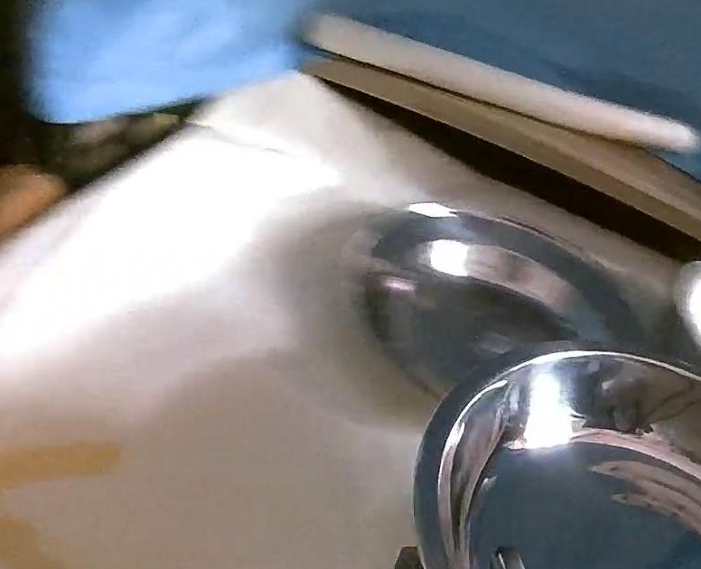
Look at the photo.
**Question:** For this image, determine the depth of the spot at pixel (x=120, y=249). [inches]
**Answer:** approx. 10.4 in

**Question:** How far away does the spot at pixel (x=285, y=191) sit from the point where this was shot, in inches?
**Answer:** approx. 14.2 in

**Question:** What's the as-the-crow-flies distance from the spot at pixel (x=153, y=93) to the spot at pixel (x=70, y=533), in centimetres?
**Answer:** approx. 20.5 cm

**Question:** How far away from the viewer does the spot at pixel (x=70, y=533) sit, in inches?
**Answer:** approx. 7.6 in

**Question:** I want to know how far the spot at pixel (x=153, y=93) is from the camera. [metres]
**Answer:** approx. 0.310 m

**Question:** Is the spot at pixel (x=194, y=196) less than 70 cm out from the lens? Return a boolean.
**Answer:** true

